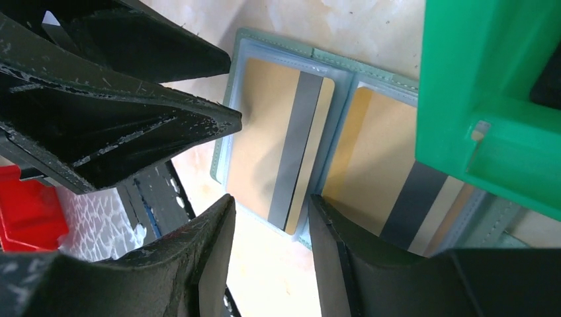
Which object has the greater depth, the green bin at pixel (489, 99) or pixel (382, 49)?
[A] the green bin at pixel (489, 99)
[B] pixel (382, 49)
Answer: [B] pixel (382, 49)
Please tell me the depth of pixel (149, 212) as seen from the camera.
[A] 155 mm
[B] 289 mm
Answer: [B] 289 mm
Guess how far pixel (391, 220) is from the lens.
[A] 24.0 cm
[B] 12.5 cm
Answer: [B] 12.5 cm
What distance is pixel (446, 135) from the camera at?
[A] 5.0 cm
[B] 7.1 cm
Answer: [B] 7.1 cm
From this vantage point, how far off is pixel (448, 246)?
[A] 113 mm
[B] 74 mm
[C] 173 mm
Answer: [A] 113 mm
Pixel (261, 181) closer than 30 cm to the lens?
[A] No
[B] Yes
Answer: [B] Yes
